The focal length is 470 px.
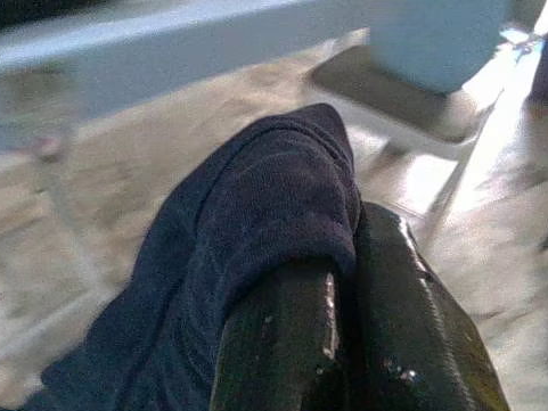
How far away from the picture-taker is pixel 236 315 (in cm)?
6.3

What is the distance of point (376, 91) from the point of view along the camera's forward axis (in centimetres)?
97.7

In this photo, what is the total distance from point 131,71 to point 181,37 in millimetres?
40

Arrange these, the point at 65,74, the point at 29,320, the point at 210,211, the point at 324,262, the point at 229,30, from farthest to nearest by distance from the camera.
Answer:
the point at 29,320
the point at 229,30
the point at 65,74
the point at 210,211
the point at 324,262

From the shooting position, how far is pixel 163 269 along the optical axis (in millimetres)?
117

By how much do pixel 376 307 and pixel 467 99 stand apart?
1095 mm

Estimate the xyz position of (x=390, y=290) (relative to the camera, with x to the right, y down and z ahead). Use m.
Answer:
(0.016, 0.012, 0.063)

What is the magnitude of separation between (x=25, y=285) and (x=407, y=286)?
1062 millimetres

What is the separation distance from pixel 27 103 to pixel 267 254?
0.194 m

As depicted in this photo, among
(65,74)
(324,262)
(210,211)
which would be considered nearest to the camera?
(324,262)

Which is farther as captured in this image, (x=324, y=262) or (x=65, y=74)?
(x=65, y=74)

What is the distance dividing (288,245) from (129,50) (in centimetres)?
21.5

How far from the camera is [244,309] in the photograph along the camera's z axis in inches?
2.47

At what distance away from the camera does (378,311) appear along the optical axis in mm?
61

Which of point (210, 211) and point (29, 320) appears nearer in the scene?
point (210, 211)

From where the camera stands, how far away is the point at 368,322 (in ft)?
0.201

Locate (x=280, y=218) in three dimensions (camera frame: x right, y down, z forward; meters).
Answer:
(0.001, 0.002, 0.070)

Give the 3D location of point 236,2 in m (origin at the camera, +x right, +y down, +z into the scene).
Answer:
(-0.026, -0.140, 0.318)

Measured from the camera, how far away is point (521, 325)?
1120 millimetres

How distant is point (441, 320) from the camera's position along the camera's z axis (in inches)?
2.38

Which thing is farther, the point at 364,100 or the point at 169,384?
the point at 364,100

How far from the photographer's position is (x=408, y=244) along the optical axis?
0.239 ft

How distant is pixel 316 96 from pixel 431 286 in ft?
2.935
